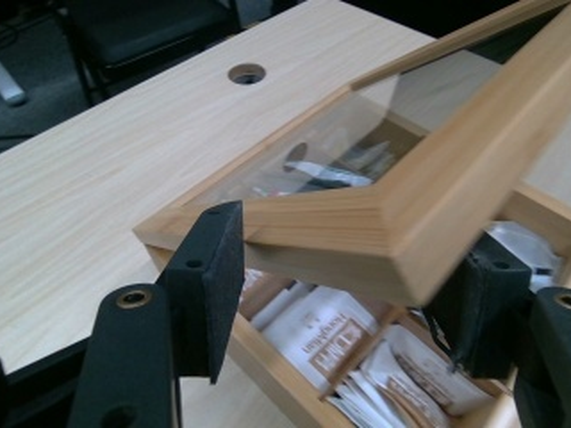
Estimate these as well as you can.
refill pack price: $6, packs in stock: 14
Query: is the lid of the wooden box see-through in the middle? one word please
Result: yes
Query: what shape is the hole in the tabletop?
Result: round
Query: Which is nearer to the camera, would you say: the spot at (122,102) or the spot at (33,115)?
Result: Between the spot at (122,102) and the spot at (33,115), the one more in the foreground is the spot at (122,102).
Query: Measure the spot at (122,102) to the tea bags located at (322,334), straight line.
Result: The direct distance between the spot at (122,102) and the tea bags located at (322,334) works out to 15.1 in.
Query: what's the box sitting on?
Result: a light wood table
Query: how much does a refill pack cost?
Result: a refill pack costs $6.
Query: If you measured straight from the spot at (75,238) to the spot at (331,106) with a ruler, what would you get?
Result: The distance from the spot at (75,238) to the spot at (331,106) is 10.1 in.
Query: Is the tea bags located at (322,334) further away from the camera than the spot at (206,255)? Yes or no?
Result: yes
